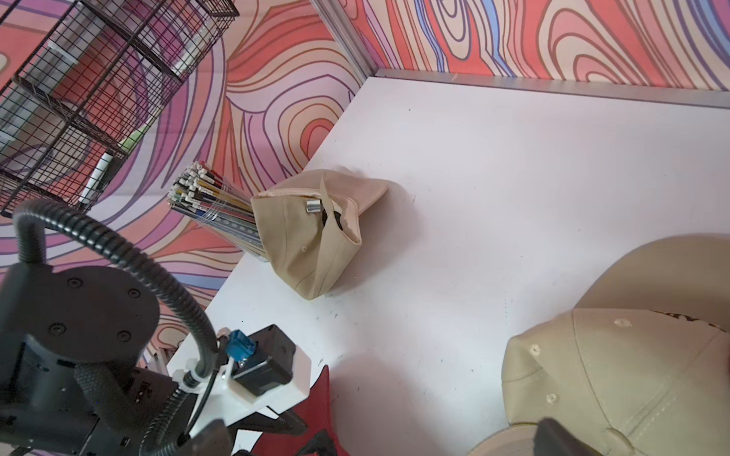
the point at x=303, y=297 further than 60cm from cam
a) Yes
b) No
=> b) No
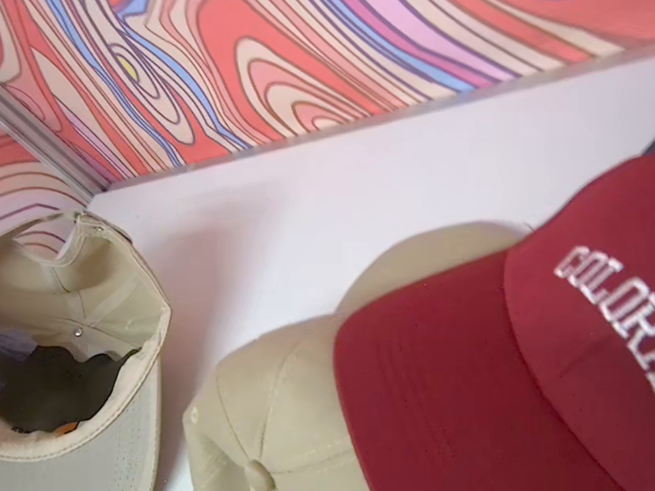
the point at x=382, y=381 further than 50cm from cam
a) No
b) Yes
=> a) No
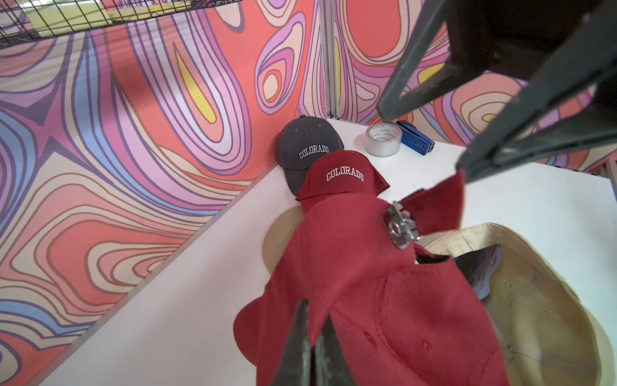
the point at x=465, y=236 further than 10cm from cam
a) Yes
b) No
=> a) Yes
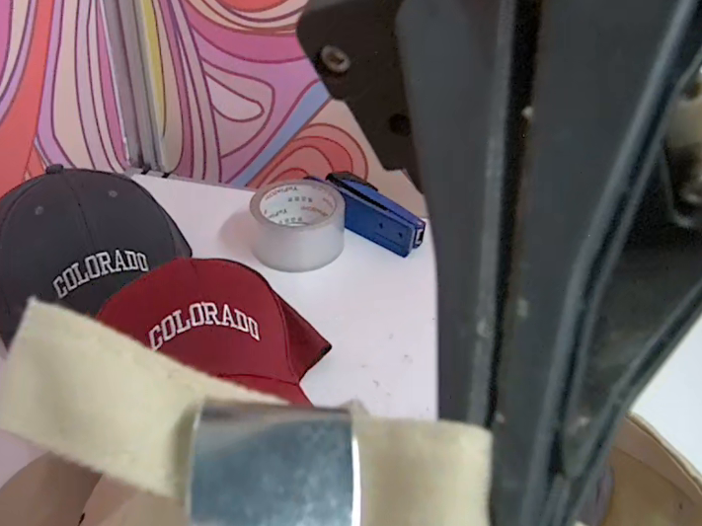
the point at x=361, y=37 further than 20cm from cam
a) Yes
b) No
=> b) No
